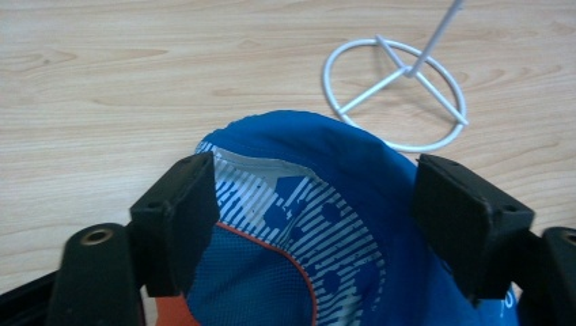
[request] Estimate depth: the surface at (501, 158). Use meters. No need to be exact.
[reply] 0.26
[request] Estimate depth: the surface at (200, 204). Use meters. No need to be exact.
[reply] 0.09
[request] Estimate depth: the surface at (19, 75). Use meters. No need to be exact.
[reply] 0.23
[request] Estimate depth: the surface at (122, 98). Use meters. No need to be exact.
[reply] 0.23
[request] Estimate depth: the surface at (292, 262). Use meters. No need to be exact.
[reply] 0.17
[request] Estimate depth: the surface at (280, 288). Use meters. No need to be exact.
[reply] 0.17
